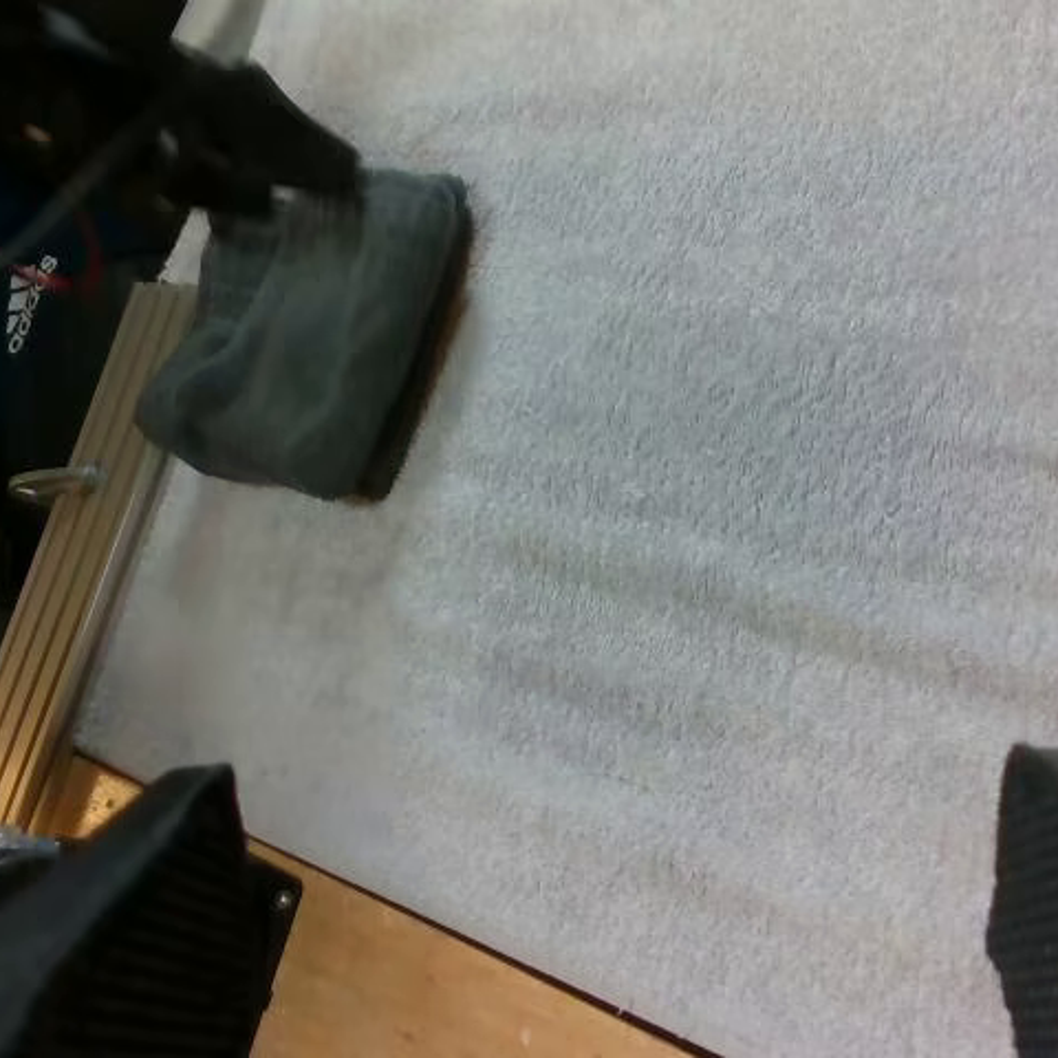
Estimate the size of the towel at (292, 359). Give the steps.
True span ≈ 14.1 cm
Edge pixels: (255, 481), (341, 201)
Span in the image = √((341 − 255)² + (481 − 201)²) = 293 px
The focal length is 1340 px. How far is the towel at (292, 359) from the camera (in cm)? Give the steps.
Distance from the camera = focal length × true span / span in the image = 1340 × 14.1 / 293 = 64.5 cm
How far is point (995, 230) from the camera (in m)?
0.460
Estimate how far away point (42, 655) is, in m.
0.724
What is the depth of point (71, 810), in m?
0.704
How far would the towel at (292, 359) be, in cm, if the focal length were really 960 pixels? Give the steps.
Distance from the camera = focal length × true span / span in the image = 960 × 14.1 / 293 = 46.2 cm
